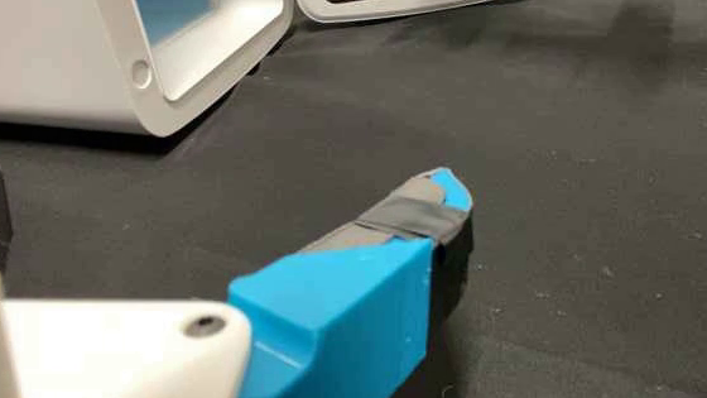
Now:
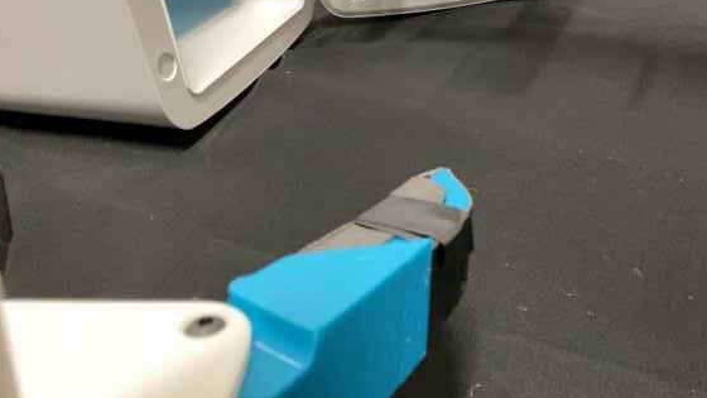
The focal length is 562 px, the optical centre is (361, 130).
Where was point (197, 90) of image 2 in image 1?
[173, 97]
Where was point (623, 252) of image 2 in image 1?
[593, 252]
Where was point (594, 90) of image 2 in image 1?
[568, 92]
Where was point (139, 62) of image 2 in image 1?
[113, 70]
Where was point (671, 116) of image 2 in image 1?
[642, 117]
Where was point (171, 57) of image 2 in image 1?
[145, 64]
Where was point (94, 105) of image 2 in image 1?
[69, 114]
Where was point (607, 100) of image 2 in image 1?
[581, 102]
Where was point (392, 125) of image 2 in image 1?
[369, 130]
